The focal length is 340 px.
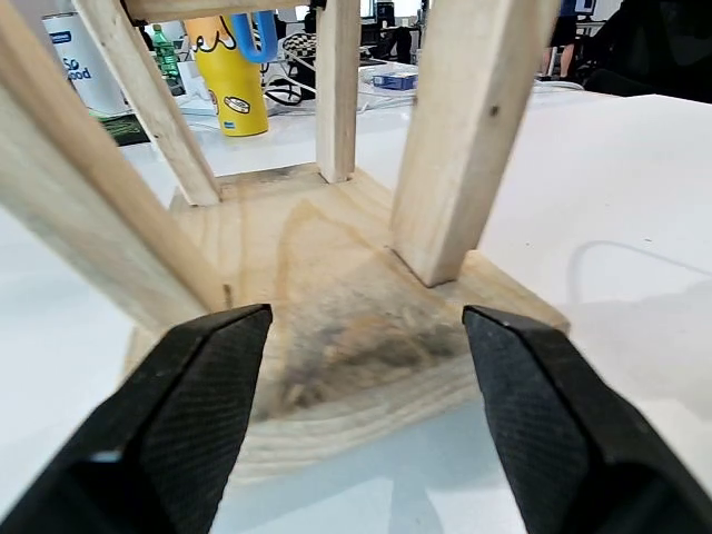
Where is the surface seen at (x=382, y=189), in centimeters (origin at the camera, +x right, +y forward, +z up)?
(1.3, 22.8, 6.8)

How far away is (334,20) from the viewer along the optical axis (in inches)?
7.73

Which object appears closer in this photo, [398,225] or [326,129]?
[398,225]

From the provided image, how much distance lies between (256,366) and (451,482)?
0.07m

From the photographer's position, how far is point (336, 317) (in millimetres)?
127

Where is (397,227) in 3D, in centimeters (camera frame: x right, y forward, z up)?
(1.7, 16.5, 3.1)

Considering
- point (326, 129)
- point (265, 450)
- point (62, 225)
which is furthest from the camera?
point (326, 129)

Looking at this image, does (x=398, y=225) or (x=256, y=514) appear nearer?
(x=256, y=514)

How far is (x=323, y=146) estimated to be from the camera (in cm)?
24.8

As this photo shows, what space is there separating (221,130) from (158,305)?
1.603ft

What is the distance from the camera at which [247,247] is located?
6.81 inches

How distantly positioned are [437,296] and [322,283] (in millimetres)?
49

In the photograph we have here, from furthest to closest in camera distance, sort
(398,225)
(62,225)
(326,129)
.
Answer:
(326,129) > (398,225) > (62,225)

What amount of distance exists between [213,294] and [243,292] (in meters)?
0.02

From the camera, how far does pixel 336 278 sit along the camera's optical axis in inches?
5.78

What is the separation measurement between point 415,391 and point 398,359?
0.01 metres

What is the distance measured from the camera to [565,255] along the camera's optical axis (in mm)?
205

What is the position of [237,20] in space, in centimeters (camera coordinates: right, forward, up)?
(-15.1, 40.5, 32.4)

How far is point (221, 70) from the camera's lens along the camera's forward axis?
0.44 metres

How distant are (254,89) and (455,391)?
0.50m

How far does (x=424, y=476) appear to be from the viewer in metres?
0.11

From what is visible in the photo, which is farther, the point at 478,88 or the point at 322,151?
the point at 322,151

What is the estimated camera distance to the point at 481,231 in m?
0.14
